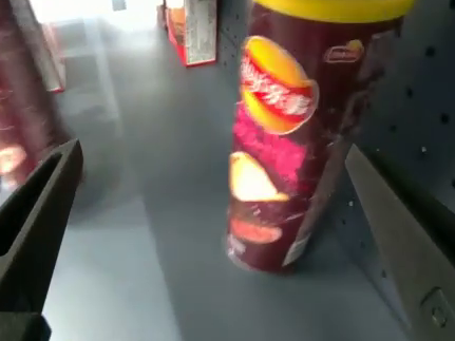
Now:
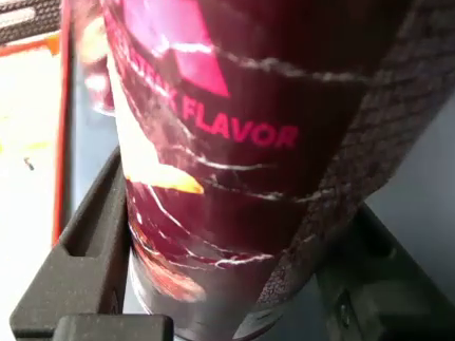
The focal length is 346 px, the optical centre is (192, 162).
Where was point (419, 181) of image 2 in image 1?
hidden
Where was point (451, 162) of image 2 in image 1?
hidden
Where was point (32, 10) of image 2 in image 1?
out of view
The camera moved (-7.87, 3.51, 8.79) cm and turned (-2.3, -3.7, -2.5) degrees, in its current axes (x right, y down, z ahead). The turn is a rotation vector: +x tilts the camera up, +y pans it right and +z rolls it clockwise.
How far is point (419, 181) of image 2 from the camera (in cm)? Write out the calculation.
Match in image 1: hidden, so can't triangulate
Estimated depth ≈ 22.0 cm
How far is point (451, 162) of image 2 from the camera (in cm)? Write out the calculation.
Match in image 1: hidden, so can't triangulate
Estimated depth ≈ 22.6 cm
